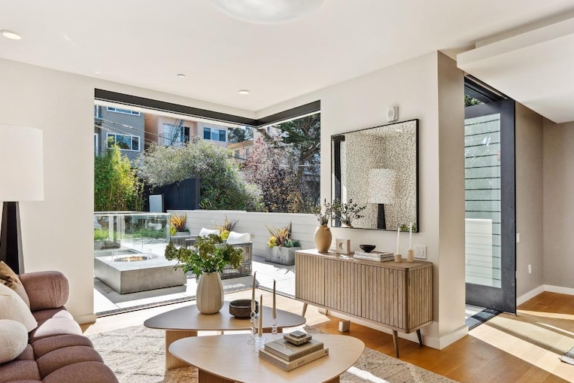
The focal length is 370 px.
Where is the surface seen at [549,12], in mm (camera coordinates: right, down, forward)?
(1770, -1204, 2619)

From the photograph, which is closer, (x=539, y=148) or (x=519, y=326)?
(x=519, y=326)

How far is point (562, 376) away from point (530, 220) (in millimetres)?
2597

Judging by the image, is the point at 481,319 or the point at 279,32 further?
the point at 481,319

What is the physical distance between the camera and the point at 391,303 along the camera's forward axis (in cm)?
300

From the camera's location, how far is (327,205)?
4014mm

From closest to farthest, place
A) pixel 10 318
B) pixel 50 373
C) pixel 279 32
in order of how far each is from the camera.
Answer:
pixel 50 373
pixel 10 318
pixel 279 32

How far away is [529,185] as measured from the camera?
4.80 m

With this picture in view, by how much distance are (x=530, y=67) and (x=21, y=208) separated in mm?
4496

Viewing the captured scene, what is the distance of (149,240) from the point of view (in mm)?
4941

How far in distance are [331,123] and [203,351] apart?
2.88m

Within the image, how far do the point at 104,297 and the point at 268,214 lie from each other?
3.52 meters

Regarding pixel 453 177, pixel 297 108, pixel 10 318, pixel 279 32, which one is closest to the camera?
pixel 10 318

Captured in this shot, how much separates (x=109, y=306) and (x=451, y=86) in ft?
13.8

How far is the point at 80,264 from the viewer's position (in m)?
3.69

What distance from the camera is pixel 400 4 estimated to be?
249 cm

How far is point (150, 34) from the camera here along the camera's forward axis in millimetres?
2891

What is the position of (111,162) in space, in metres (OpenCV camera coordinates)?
(-3.74, -0.62, 7.95)

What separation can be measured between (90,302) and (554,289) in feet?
18.6

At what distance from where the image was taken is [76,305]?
3645mm

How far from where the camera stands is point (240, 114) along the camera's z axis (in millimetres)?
5330

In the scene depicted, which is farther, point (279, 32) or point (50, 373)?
point (279, 32)

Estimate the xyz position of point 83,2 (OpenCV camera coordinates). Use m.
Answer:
(-1.31, -1.21, 2.43)
